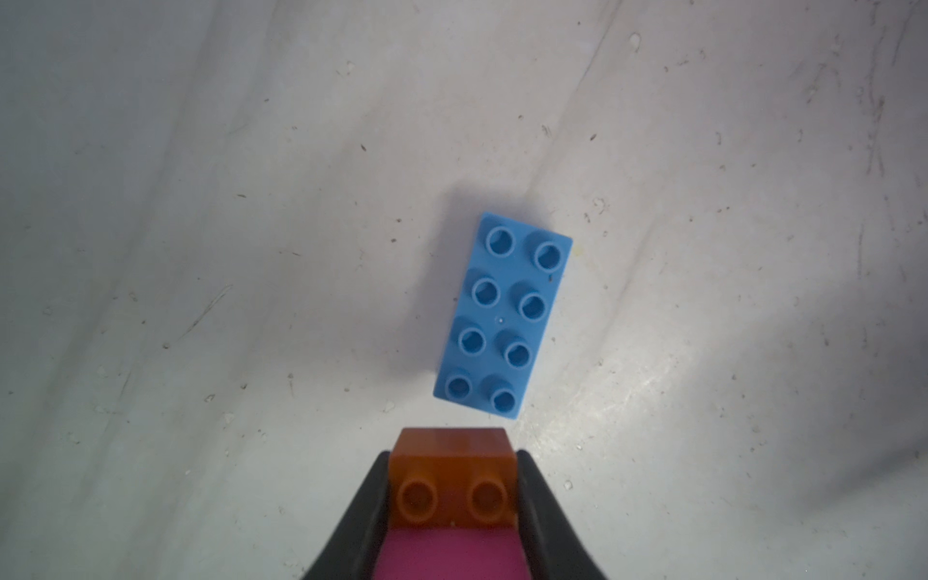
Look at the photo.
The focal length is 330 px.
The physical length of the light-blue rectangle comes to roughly 6.2 centimeters.
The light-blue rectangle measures 3.1 centimeters across.
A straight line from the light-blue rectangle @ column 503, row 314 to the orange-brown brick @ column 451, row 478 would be 5.1 centimeters long.
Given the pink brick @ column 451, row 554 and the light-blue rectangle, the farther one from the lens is the light-blue rectangle.
